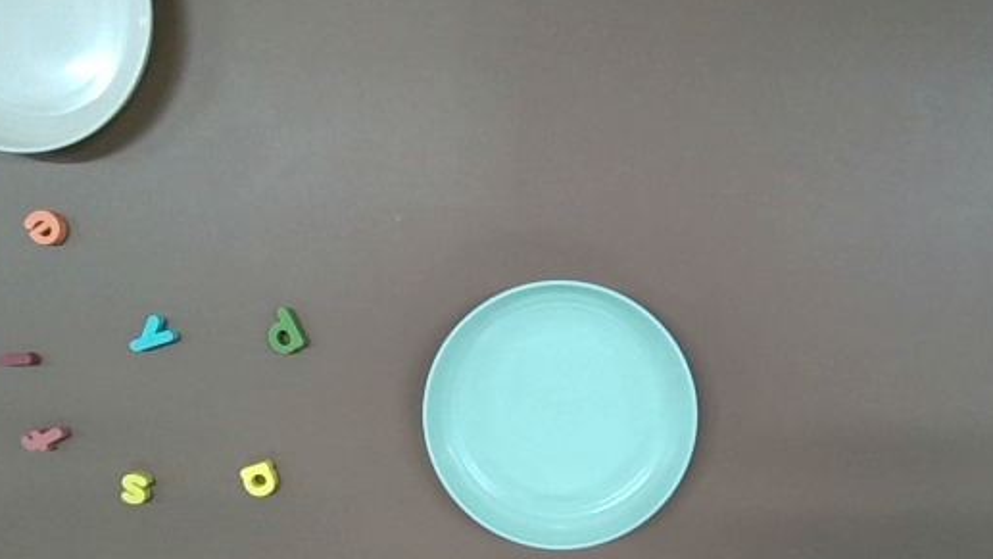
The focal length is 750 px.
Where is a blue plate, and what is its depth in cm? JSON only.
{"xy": [559, 392], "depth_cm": 55.6}
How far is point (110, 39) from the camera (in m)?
0.53
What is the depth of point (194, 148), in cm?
54.6
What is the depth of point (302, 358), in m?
0.56
